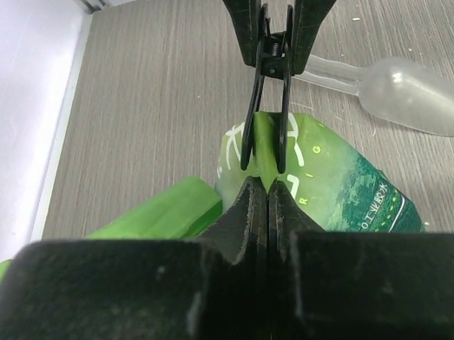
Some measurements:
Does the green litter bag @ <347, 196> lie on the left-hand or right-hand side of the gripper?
Looks like right.
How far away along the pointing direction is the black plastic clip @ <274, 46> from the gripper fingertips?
4.8 centimetres more.
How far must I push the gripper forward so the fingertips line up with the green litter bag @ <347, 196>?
Approx. 1.0 centimetres.
